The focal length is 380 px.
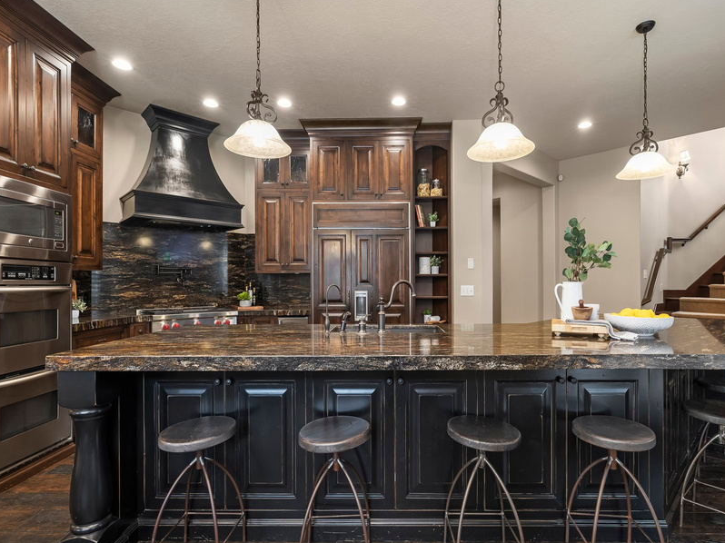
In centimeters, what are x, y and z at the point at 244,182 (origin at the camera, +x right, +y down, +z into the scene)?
(-152, -115, 519)

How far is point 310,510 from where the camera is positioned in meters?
1.60

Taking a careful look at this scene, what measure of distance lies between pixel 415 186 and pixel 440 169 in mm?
399

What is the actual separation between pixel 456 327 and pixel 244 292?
3.16 metres

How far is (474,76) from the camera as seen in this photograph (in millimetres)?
3373

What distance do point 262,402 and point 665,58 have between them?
3.97 metres

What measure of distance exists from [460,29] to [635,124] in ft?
9.69

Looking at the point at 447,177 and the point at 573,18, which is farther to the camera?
the point at 447,177

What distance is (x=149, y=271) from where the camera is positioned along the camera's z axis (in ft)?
15.0

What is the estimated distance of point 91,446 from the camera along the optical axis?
1.72m

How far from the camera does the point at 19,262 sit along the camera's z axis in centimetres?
262

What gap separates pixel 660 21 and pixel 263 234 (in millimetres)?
4105

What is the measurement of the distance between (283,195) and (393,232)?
4.76 ft

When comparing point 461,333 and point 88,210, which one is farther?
point 88,210

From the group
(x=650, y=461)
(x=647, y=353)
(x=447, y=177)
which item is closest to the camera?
(x=647, y=353)

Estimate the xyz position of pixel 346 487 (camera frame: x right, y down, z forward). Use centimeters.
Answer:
(-7, 107, 186)

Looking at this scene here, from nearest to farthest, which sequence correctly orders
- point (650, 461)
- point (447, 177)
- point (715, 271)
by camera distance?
point (650, 461) → point (447, 177) → point (715, 271)

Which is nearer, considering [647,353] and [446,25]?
[647,353]

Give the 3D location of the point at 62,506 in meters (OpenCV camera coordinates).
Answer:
(-1.71, 1.35, 2.27)

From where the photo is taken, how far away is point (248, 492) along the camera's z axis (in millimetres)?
1881

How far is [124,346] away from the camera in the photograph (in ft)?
6.06

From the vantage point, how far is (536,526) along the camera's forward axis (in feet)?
5.76

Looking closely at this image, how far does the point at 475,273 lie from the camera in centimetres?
425
